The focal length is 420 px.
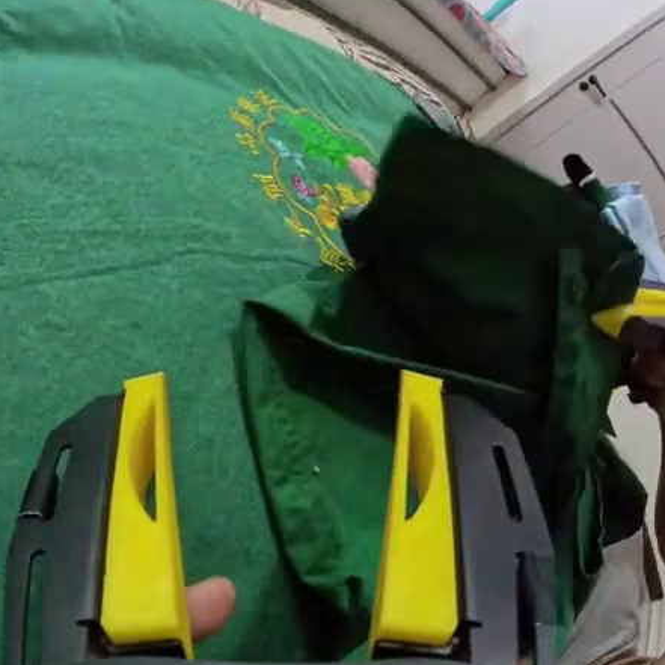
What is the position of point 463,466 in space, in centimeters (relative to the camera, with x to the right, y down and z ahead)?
(2.9, 2.9, 8.8)

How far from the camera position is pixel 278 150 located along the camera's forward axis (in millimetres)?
355

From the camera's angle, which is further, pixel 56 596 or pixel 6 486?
pixel 6 486

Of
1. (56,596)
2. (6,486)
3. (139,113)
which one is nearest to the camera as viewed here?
(56,596)

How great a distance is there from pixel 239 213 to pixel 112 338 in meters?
0.135

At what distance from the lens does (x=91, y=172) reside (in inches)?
8.31

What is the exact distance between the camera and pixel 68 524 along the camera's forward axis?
0.066 m

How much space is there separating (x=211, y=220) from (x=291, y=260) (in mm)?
60

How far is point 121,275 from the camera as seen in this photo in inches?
7.62

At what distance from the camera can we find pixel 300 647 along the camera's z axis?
154mm

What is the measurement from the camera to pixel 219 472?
0.177 metres

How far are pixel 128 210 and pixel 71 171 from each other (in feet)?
0.136

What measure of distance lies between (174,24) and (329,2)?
1.251m

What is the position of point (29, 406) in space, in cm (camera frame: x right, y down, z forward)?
(-11.7, 2.6, 13.5)

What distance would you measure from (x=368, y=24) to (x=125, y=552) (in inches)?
73.64

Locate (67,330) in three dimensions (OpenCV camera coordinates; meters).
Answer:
(-0.114, -0.003, 0.161)

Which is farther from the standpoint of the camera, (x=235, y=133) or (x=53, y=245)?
(x=235, y=133)

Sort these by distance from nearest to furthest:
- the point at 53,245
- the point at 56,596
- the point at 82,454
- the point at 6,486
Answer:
the point at 56,596, the point at 82,454, the point at 6,486, the point at 53,245

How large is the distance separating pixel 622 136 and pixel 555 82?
48.1 cm

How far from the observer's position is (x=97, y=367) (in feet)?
0.534

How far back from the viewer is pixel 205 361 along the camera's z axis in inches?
7.91

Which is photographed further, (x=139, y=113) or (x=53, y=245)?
(x=139, y=113)

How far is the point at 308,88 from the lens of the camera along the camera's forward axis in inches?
19.18
